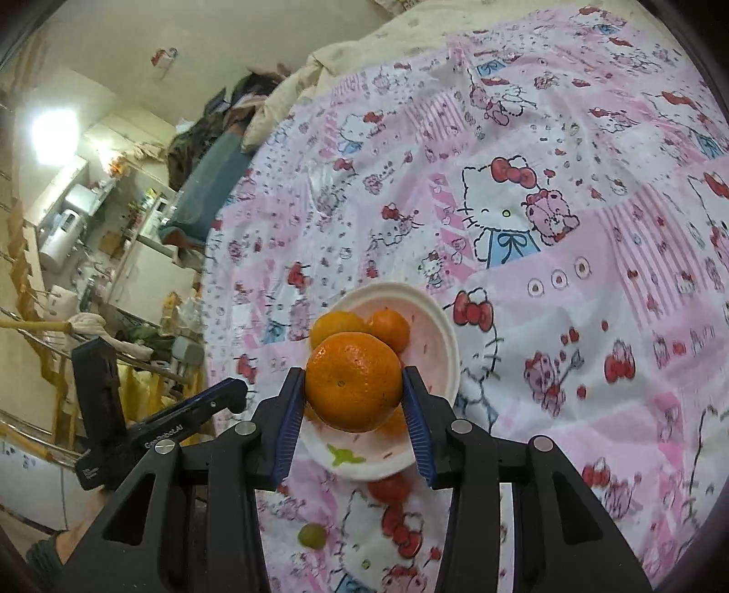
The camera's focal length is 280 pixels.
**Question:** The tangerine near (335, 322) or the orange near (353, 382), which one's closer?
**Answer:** the orange

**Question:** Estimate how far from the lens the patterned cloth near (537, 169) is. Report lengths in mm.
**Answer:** around 216 mm

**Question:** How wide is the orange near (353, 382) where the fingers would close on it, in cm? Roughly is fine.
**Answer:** around 4 cm

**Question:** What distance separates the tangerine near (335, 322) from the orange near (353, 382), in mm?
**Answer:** around 176 mm

